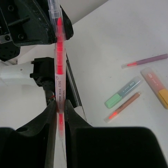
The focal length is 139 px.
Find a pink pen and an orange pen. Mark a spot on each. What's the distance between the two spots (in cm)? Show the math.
Pink pen: at (145, 61), depth: about 38.5 cm
Orange pen: at (123, 106), depth: about 37.1 cm
Offset in the image plane: about 14.2 cm
Depth offset = 38.5 - 37.1 = 1.4 cm
Straight-line distance = sqrt(offset in the image plane^2 + depth offset^2) = sqrt(14.2^2 + 1.4^2) = 14.3 cm
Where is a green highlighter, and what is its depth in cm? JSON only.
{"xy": [123, 92], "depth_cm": 37.8}
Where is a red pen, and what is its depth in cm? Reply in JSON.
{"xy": [59, 75], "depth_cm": 12.5}
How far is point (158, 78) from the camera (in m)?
0.354
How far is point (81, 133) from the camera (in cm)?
3.3
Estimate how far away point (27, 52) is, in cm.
72.2
